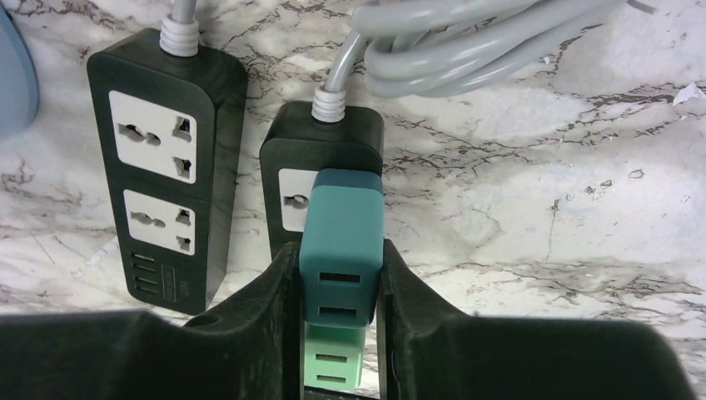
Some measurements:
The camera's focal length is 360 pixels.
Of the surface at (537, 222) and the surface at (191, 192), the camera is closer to the surface at (191, 192).
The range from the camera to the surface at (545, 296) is 21.9 centimeters.
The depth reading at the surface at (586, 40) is 13.1 centimeters.
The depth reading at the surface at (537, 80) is 14.1 centimeters.
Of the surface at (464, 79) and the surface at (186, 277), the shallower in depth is the surface at (464, 79).
